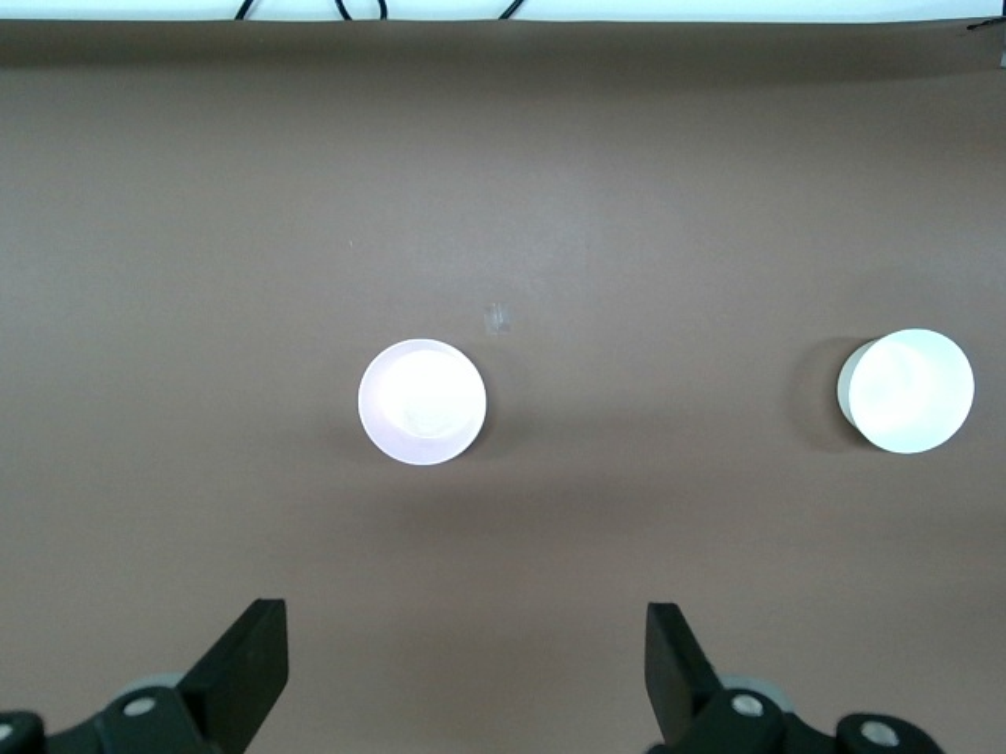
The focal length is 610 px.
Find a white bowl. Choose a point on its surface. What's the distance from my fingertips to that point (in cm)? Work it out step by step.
Where the fingertips would meet: pixel (469, 614), depth ~ 16.4 cm
White bowl: pixel (420, 388), depth ~ 60.5 cm
Ahead = object depth - fingertip depth = 60.5 - 16.4 = 44.1 cm
Right of the fingertips ~ -7.6 cm
Down from the fingertips ~ -5.7 cm
Straight-line distance = sqrt(ahead**2 + right**2 + down**2) = sqrt(44.1**2 + (-7.6)**2 + (-5.7)**2) = 45.1 cm
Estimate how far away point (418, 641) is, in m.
0.64
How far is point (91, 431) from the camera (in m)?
0.61
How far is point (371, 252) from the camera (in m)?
0.60
